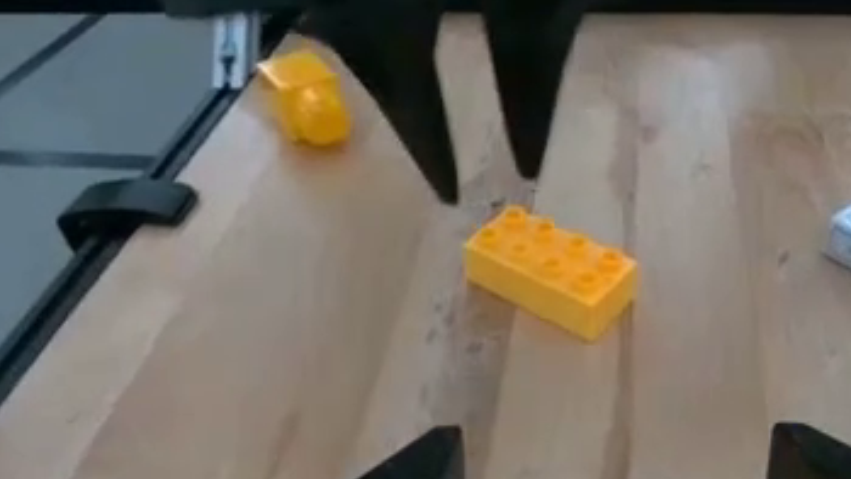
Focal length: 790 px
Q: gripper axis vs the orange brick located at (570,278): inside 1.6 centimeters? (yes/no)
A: No
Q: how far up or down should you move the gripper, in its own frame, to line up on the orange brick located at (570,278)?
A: 3.4 centimeters down
